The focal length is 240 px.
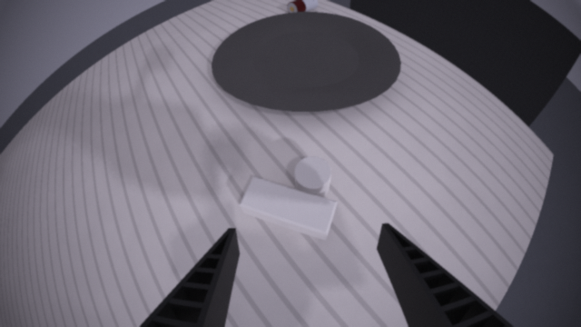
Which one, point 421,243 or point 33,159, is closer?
point 421,243

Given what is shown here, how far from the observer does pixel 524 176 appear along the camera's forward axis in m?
0.165

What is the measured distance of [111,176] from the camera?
0.649ft

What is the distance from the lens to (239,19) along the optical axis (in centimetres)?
35.6

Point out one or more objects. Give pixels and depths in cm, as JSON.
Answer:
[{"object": "cylinder", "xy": [313, 175], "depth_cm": 16.0}, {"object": "plate", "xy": [306, 63], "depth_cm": 25.9}, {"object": "block", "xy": [289, 207], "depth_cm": 15.4}, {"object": "battery", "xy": [301, 5], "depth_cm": 33.1}]

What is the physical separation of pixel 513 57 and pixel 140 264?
773 mm

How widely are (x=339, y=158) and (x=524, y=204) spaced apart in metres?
0.200

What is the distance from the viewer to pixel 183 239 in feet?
0.533

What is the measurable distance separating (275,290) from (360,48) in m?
0.282

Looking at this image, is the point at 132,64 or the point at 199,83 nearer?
the point at 199,83

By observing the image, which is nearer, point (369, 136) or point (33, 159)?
point (369, 136)

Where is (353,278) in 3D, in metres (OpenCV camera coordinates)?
(0.042, 0.077, 0.142)

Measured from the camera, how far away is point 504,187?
163 mm

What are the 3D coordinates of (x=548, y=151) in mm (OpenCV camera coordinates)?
(340, -16, 177)

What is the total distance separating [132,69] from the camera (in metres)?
0.308

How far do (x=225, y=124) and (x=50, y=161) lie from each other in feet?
0.965

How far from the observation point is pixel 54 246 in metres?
0.155

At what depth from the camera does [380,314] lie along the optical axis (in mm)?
126
